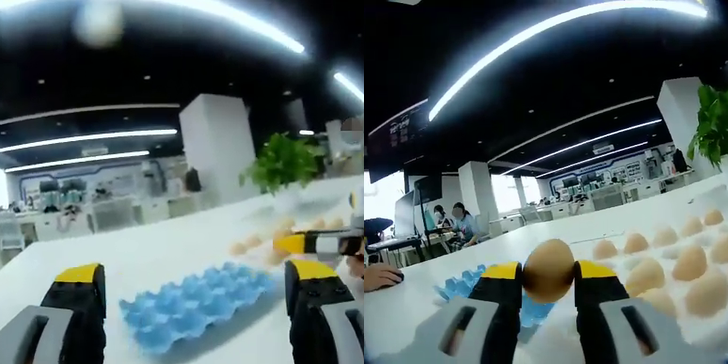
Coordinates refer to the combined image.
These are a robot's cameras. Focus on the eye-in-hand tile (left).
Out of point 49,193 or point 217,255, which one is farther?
point 49,193

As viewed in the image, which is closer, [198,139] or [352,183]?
[352,183]

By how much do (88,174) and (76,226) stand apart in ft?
9.40

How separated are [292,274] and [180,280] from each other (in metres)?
0.36

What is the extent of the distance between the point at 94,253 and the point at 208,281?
0.52 m

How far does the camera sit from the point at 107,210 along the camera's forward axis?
200.4 centimetres

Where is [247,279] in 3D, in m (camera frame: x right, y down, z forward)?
(0.108, 0.164, 0.296)

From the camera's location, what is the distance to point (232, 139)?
12.113 ft

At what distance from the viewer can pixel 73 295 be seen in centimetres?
7.3

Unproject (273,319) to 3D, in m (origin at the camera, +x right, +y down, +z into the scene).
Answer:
(0.127, 0.201, 0.216)

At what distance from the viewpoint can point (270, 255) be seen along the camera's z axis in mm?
374

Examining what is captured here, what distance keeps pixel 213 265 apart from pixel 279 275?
20.3 centimetres

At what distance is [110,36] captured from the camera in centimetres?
185.7

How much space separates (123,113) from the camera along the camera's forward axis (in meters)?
4.08

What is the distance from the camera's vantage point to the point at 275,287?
0.941 feet

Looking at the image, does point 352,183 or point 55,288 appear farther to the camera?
point 352,183

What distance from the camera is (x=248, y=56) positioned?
9.043ft
